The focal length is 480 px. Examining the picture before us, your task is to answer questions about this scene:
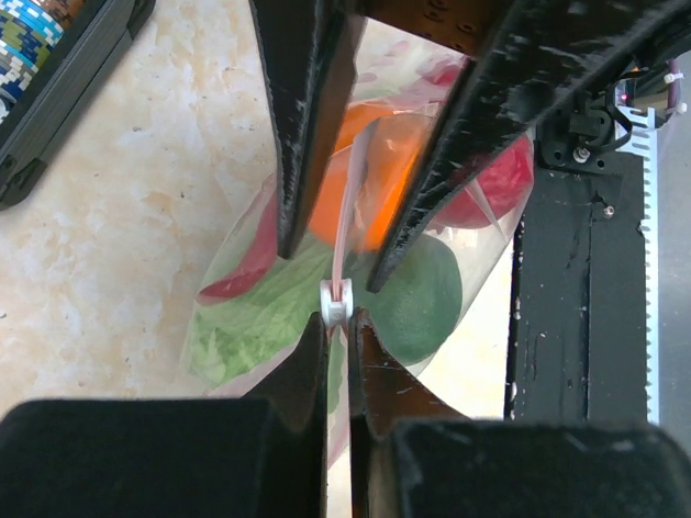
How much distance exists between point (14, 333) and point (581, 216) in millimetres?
435

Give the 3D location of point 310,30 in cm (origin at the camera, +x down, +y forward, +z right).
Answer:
(-4.6, 9.5, -0.7)

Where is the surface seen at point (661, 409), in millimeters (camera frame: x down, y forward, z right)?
(122, 382, 256)

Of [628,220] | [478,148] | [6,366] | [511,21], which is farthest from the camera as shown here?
[628,220]

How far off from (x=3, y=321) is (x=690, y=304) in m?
0.529

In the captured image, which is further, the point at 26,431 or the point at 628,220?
the point at 628,220

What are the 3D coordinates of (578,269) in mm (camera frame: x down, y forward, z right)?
(9, 391, 192)

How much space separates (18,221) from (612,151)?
1.543 ft

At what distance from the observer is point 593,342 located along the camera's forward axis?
0.380 m

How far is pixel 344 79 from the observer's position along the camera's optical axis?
0.119 metres

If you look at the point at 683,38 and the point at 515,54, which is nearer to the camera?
the point at 515,54

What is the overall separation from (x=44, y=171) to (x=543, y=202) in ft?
1.244

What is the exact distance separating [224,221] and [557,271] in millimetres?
268

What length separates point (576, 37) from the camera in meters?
0.078

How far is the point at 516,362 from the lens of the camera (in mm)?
369

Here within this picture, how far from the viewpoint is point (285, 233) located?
5.61 inches

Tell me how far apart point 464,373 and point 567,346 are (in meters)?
0.090

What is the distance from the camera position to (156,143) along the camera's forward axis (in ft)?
1.139

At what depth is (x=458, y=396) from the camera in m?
0.358

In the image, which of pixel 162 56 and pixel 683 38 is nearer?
pixel 683 38

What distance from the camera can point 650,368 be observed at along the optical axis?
38.6 centimetres

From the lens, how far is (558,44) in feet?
0.263

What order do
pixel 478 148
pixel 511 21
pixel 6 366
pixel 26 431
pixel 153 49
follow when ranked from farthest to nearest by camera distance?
1. pixel 153 49
2. pixel 6 366
3. pixel 478 148
4. pixel 511 21
5. pixel 26 431
